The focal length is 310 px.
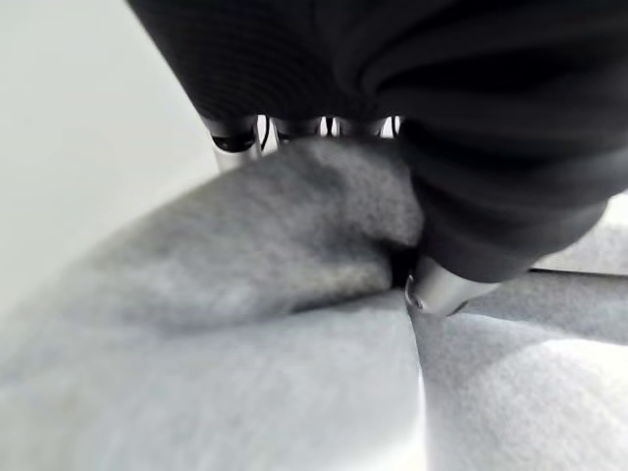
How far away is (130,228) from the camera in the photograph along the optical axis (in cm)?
10.2

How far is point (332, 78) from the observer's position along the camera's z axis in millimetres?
74

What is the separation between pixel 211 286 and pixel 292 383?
0.138 ft

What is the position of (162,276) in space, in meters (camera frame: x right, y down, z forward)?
(-0.050, 0.007, 0.098)

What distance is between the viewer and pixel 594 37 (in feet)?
0.132

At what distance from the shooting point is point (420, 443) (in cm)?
10.7

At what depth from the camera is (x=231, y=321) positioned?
0.104 metres

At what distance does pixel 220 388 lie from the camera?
0.098 meters

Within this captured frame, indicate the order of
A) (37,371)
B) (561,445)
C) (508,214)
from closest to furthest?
(508,214) → (37,371) → (561,445)

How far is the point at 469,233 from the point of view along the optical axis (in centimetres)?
7.8

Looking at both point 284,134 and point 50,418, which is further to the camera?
point 284,134

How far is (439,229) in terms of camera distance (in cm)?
8.6

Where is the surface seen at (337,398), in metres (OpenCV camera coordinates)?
(0.005, 0.049, 0.103)

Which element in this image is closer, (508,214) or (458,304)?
(508,214)

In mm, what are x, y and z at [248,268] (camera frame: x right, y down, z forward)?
(-24, 5, 102)

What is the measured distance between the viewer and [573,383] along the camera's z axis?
0.121 metres

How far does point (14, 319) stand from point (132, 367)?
3.9 cm

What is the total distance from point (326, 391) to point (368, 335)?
0.079 ft

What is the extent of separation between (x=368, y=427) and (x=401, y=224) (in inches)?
2.72

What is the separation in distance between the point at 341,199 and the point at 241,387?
2.76 inches

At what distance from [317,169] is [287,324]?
56 millimetres

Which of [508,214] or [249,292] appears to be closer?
[508,214]

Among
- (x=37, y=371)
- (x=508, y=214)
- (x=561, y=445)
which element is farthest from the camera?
(x=561, y=445)
